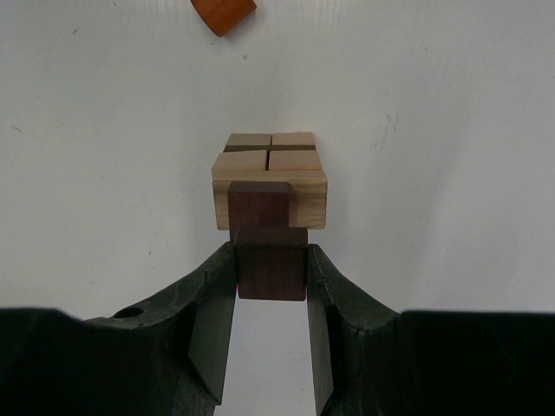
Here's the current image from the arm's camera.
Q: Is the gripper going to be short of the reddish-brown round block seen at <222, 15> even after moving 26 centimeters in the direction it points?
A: no
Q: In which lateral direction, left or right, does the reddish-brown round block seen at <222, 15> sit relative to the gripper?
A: left
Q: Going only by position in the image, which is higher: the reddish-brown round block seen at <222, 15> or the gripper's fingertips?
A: the reddish-brown round block seen at <222, 15>
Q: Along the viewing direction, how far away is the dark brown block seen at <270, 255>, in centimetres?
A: 13.8 centimeters
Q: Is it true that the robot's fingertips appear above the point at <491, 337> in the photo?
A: yes
